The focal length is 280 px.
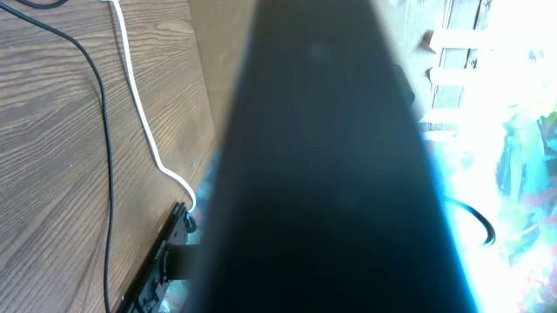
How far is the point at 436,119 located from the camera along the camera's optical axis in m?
0.977

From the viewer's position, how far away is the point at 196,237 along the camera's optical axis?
2.244ft

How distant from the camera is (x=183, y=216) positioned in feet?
2.033

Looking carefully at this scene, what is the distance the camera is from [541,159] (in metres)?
1.050

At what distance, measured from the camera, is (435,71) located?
89.0 centimetres

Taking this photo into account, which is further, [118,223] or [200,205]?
[200,205]

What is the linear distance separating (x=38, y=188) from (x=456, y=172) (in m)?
1.233

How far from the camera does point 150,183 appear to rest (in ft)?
1.783

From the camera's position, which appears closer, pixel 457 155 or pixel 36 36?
pixel 36 36

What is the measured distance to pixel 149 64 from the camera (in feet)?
1.855

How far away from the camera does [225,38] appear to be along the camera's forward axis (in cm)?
86.1

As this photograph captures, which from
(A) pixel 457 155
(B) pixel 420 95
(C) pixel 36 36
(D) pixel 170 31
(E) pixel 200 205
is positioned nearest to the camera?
(C) pixel 36 36

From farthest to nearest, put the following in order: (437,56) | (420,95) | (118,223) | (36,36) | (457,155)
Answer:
(457,155)
(420,95)
(437,56)
(118,223)
(36,36)

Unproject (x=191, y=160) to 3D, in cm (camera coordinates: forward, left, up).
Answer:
(75.2, 23.4, -0.9)

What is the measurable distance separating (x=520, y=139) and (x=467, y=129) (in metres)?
0.208

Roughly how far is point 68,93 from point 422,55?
0.905 m

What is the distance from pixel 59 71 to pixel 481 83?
3.593 ft

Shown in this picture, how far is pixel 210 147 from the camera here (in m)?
0.921

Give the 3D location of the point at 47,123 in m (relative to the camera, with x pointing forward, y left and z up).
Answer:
(0.326, 0.269, 0.040)

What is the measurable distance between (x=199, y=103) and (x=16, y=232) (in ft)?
2.037

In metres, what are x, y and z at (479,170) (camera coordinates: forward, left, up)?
(1.083, -0.777, -0.053)

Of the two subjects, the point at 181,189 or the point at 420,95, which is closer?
the point at 181,189

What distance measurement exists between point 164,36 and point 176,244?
46.3 cm
